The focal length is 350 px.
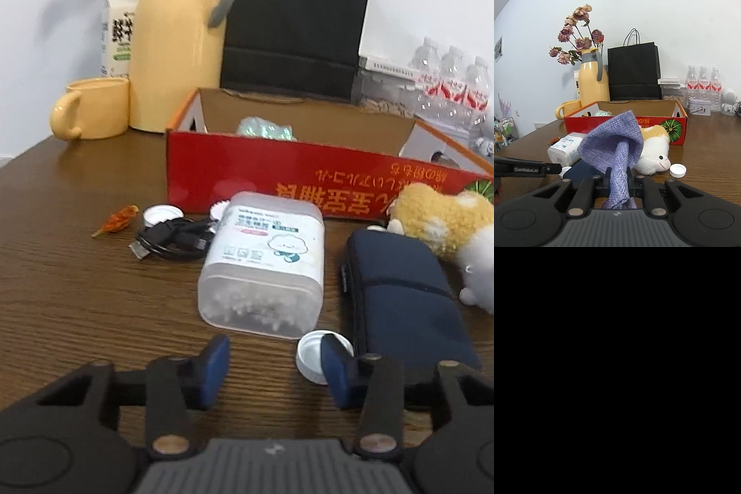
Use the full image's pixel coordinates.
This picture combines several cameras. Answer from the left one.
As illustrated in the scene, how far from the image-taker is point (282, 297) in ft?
0.579

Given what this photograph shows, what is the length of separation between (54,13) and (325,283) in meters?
0.847

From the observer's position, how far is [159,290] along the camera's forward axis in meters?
0.215

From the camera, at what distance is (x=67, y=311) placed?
19.1 centimetres

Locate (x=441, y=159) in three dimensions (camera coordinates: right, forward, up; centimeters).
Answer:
(25.3, 40.2, 11.7)

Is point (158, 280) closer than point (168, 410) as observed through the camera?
No

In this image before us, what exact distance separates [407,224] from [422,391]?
0.190 metres

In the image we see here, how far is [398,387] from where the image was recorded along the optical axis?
7.9cm

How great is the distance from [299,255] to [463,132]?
1.908 ft

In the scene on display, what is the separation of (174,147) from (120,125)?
10.53 inches

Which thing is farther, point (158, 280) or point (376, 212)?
point (376, 212)

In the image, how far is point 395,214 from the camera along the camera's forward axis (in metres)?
0.262

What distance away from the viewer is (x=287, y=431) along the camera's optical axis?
14.3cm

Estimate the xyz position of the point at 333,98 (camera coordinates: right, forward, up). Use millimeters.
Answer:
(148, 572, 265)

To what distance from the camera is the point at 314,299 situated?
176 millimetres

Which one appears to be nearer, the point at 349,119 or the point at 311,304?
the point at 311,304

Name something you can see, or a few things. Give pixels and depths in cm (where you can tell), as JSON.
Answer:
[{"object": "white plastic bottle cap", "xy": [317, 357]}, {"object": "navy zipped soft case", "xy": [402, 298], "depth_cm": 18.2}, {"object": "clear plastic cotton-swab tub", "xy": [268, 265]}]

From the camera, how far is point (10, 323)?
176 millimetres
